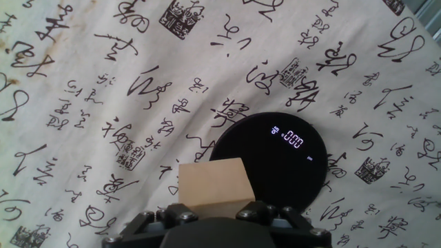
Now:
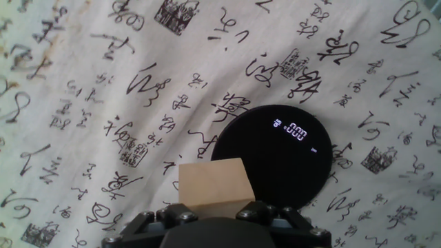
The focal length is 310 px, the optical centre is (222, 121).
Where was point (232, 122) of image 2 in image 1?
[230, 128]
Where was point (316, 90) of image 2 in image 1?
[313, 100]
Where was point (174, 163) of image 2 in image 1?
[171, 167]
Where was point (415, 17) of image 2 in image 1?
[410, 33]
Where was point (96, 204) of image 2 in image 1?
[90, 207]
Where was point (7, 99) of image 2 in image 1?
[5, 96]
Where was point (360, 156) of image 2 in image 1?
[354, 165]
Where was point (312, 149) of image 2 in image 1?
[308, 157]
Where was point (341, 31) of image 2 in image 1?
[340, 43]
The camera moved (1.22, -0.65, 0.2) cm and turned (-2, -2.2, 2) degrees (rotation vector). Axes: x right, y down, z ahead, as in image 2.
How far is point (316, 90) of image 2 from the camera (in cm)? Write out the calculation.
Match in image 1: (313, 100)
Lens distortion: small
Corrected for the turn = (313, 100) rotated by (2, 2.2, -2) degrees = (325, 85)
Shift in x = 325 - 316 = 9 px, too small to triangulate
Depth ≈ 35.4 cm
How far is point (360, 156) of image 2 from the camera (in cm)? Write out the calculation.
Match in image 1: (354, 165)
Lens distortion: small
Corrected for the turn = (354, 165) rotated by (2, 2.2, -2) degrees = (369, 150)
Shift in x = 369 - 360 = 9 px, too small to triangulate
Depth ≈ 38.8 cm
